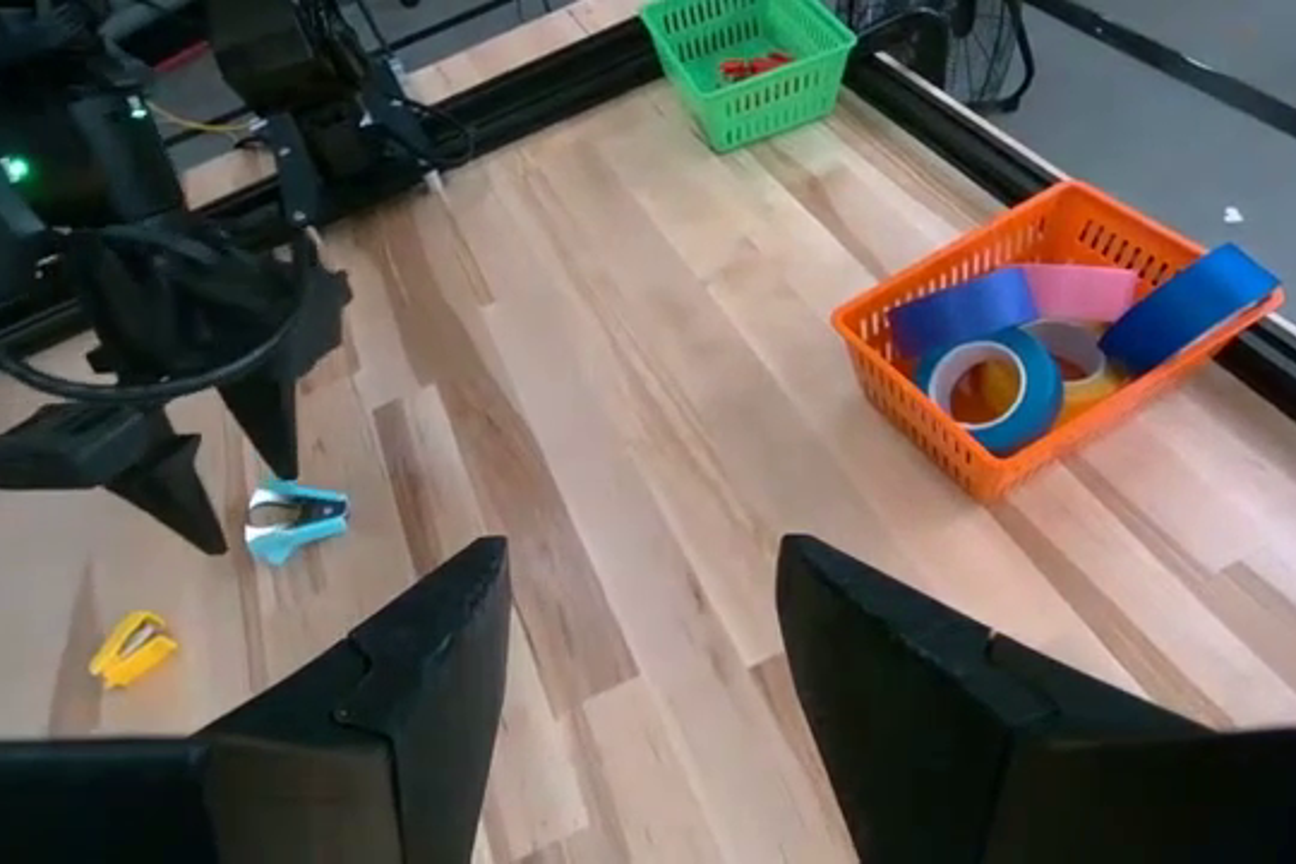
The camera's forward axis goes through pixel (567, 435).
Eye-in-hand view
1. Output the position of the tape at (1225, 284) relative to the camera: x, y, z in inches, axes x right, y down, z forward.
(10.1, -2.3, 12.0)
